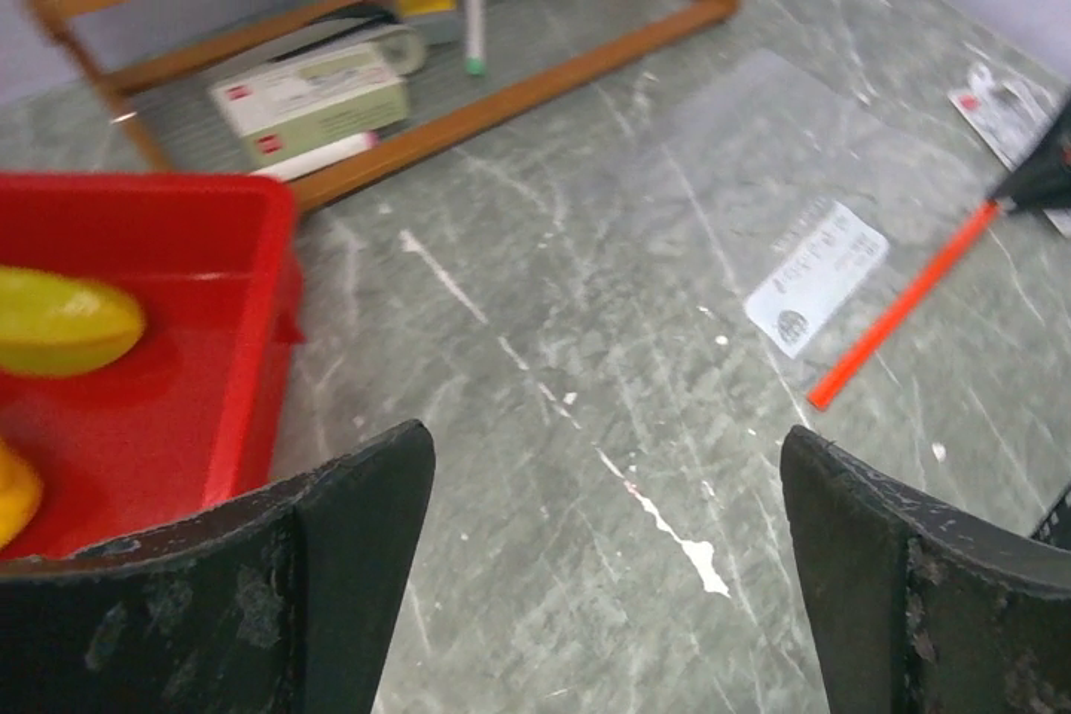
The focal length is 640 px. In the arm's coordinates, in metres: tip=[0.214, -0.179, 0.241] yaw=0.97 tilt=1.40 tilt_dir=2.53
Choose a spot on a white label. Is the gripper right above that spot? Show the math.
White label: pixel (817, 278)
Spot straight below the gripper: (577, 601)
Error right in the picture ≈ 0.167 m
Error up in the picture ≈ 0.231 m
Picture right, in the arm's axes = (cos(yaw), sin(yaw)) = (cos(0.97), sin(0.97)) = (0.565, 0.825)
Picture up, in the arm's axes = (-sin(yaw), cos(yaw)) = (-0.825, 0.565)
Move = error right · picture right + error up · picture up = 0.167 · (0.565, 0.825) + 0.231 · (-0.825, 0.565) = (-0.096, 0.268) m
Goal = tip + move = (0.214, -0.179) + (-0.096, 0.268) = (0.118, 0.089) m
Distance to move = √((-0.096)² + 0.268²) = 0.285 m
Lined up (within 0.02 m)? 0.285 ≥ 0.02, so no
